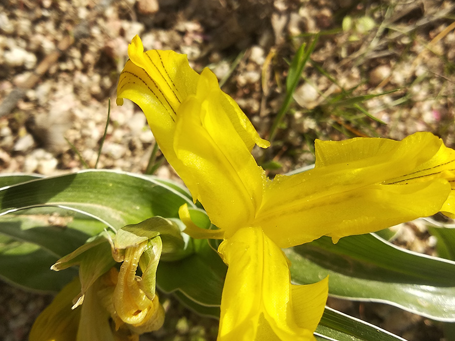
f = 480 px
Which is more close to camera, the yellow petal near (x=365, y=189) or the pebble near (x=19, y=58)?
yellow petal
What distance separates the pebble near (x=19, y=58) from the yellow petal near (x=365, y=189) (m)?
0.112
